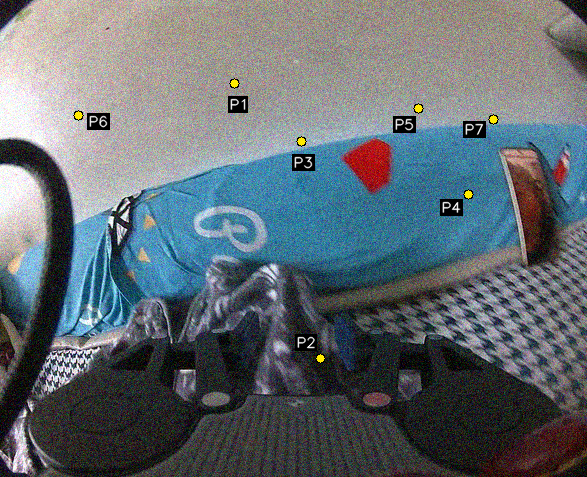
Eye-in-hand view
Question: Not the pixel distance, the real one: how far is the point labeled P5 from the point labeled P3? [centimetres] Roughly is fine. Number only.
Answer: 17

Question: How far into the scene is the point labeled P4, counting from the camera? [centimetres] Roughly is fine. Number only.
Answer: 27

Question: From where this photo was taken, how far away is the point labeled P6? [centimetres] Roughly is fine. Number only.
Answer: 29

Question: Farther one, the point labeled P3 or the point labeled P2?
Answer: point labeled P3

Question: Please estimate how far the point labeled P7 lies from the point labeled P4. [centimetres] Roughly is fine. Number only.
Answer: 17

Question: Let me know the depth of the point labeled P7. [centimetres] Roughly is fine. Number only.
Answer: 30

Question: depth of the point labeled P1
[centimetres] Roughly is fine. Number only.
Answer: 30

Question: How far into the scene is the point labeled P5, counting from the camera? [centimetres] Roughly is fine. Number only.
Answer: 30

